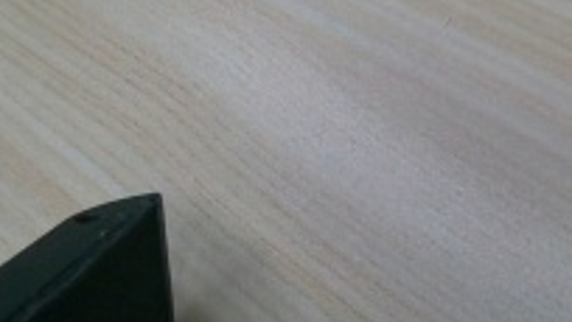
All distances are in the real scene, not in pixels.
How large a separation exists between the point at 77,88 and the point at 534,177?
0.091 m

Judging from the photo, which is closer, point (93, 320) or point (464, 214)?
point (93, 320)

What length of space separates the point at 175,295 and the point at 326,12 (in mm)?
64

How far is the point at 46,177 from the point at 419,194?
6.9 cm

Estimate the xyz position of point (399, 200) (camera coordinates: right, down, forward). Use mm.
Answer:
(21, 7, 107)

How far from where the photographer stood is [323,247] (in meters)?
0.106

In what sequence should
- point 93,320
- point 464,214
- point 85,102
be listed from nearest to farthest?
point 93,320 → point 464,214 → point 85,102

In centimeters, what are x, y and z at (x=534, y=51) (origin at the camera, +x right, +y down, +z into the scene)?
(5.0, -2.2, 11.7)

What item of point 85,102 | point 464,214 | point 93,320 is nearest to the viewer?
point 93,320

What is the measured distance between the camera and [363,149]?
0.113 m

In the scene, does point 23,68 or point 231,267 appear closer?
point 231,267

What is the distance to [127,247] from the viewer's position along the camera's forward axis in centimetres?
7.2

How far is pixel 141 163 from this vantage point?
4.72 inches

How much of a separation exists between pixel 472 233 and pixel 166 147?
5.9 cm

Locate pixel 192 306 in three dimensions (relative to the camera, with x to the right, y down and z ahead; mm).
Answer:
(-15, 24, 106)

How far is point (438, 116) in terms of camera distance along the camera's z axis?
0.114 meters

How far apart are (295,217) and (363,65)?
1.35 inches

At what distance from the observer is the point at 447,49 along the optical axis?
0.394 feet

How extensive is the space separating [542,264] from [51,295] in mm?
74

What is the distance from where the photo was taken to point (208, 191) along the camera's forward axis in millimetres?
115

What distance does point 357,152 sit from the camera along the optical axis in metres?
0.113

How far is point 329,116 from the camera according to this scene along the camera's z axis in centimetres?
11.8

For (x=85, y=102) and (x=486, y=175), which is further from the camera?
(x=85, y=102)
